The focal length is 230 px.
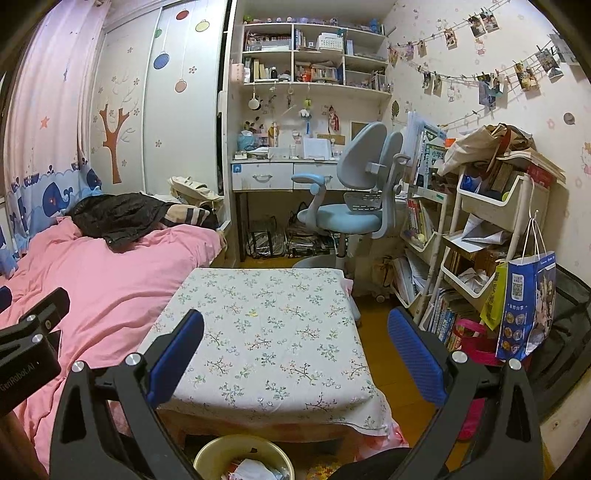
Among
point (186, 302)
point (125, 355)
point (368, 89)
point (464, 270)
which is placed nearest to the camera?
point (125, 355)

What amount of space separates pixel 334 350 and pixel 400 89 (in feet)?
6.06

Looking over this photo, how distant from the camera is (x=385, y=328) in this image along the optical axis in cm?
111.6

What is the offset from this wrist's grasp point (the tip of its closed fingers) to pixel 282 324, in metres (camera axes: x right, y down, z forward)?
(-0.033, 0.149, 0.401)

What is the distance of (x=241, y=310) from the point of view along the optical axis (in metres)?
0.58

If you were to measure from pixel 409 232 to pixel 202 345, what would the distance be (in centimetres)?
104.0

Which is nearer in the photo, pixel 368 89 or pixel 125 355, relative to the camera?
pixel 125 355

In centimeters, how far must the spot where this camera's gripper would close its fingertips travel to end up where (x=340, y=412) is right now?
33.4

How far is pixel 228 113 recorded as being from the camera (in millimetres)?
1244

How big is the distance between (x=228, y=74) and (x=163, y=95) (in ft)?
1.66

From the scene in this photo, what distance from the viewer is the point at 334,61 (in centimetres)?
142.5

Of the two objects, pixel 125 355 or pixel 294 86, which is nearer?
pixel 125 355

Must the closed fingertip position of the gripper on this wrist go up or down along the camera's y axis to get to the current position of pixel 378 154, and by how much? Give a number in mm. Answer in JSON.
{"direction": "up", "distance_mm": 435}

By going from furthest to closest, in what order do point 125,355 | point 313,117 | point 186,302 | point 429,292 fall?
point 313,117 > point 429,292 > point 186,302 > point 125,355

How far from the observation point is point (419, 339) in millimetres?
83

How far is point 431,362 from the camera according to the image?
0.07 metres

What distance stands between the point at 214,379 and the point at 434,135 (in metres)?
1.32

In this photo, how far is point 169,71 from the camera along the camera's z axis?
1069 millimetres

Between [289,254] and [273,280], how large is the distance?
1.19 metres

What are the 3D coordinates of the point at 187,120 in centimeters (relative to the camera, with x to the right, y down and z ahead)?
(-73.1, -86.6, 124.0)

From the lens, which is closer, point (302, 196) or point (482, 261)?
point (482, 261)

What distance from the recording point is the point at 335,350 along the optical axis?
1.452 ft

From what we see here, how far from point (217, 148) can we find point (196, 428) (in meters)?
1.49

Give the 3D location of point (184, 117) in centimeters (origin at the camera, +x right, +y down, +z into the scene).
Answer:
(-75.6, -89.3, 122.9)

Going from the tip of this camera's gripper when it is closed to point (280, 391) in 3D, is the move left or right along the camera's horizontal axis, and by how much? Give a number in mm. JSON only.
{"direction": "left", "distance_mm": 28}

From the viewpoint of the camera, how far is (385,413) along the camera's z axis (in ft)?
1.04

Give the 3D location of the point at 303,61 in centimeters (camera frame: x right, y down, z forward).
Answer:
(6.4, -159.8, 145.9)
